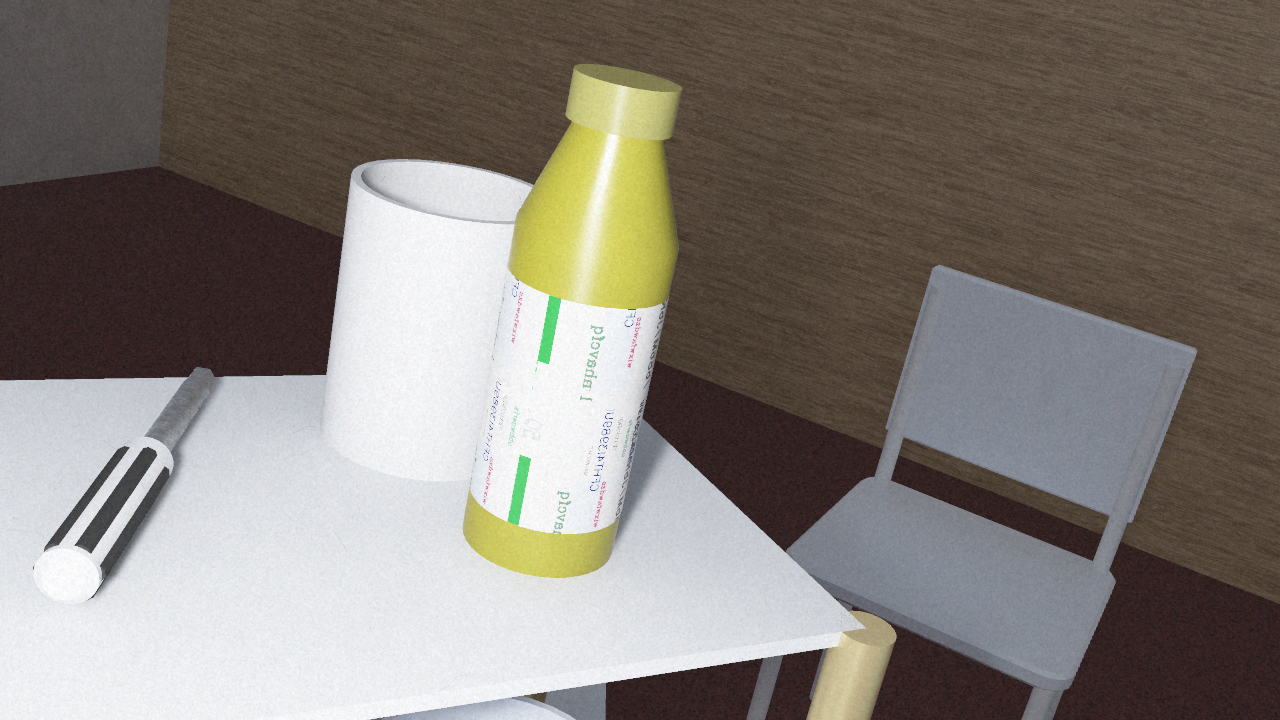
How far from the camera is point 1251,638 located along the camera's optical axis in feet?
9.824

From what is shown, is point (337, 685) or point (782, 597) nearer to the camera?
point (337, 685)

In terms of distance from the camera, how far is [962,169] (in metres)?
3.319

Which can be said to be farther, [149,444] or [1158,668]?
[1158,668]

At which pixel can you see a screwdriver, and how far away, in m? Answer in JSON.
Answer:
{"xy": [117, 501], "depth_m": 0.344}

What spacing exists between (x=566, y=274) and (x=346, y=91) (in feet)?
13.295

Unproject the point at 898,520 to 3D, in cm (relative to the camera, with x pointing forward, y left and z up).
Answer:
(212.3, -42.1, -26.1)

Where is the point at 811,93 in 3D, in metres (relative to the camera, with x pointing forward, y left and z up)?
(3.464, -0.456, 0.708)

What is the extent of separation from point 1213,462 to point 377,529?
3.176 m

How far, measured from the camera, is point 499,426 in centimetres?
37.3

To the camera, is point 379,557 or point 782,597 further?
point 782,597

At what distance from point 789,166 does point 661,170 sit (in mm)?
3245

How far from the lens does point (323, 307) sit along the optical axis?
373.9 centimetres

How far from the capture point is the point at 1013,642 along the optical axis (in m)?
1.831

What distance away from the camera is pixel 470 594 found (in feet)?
1.203

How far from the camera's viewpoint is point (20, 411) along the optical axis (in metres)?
0.412

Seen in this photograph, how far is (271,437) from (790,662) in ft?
7.214

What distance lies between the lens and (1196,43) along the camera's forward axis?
2.998 metres
